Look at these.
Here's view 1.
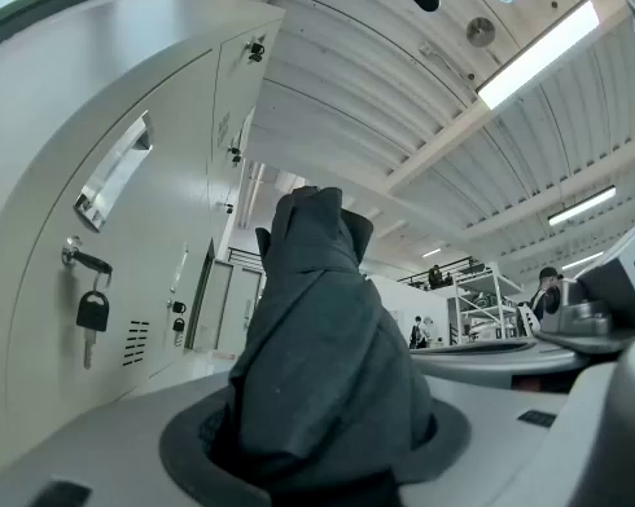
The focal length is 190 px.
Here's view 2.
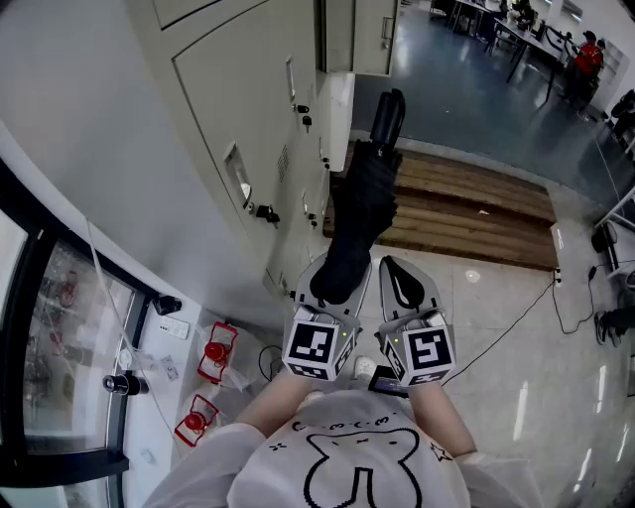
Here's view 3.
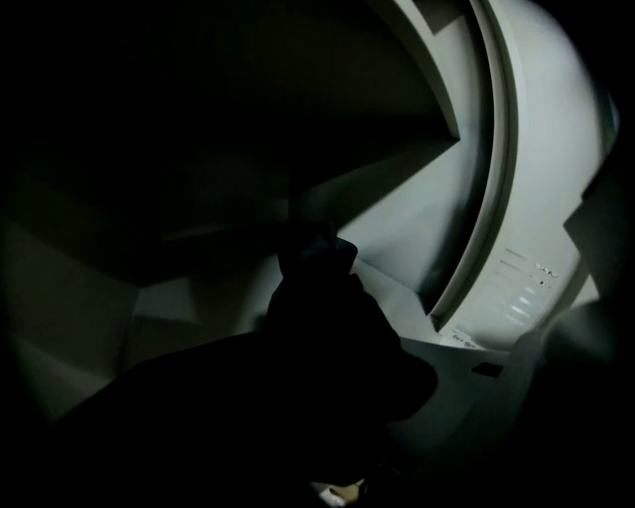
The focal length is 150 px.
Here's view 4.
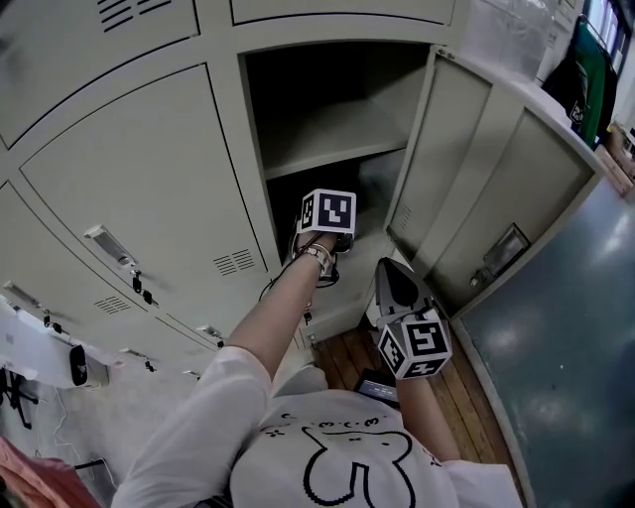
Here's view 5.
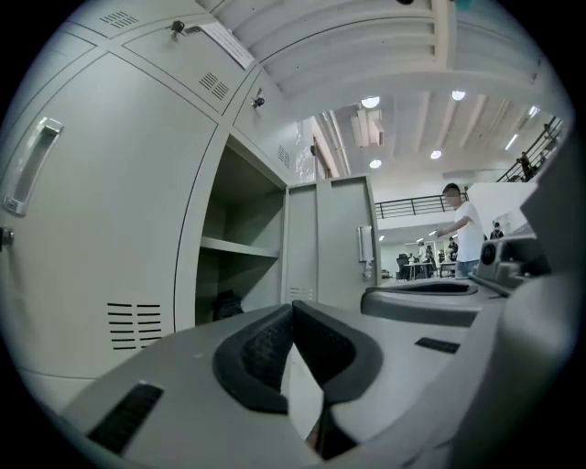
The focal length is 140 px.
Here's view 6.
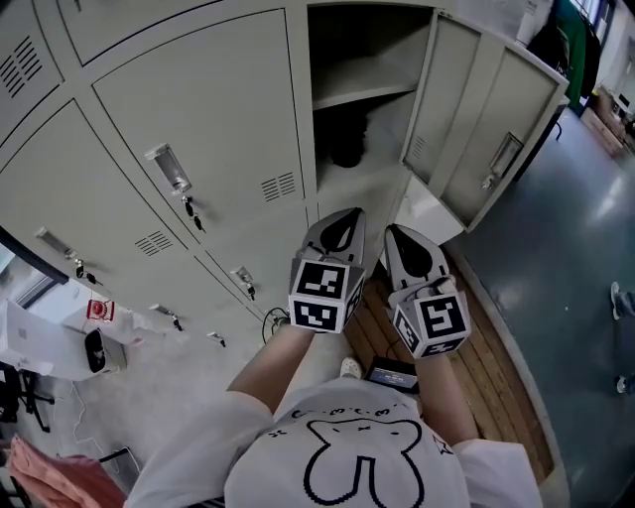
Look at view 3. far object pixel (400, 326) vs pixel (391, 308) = pixel (391, 308)
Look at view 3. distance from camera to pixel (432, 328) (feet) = 0.4
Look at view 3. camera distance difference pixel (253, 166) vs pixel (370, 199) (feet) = 0.3
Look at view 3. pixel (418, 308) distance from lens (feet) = 0.5
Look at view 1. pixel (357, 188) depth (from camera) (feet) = 6.9
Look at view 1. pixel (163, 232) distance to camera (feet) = 0.8
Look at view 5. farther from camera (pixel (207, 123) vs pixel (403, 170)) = pixel (403, 170)
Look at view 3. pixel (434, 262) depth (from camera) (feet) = 0.5
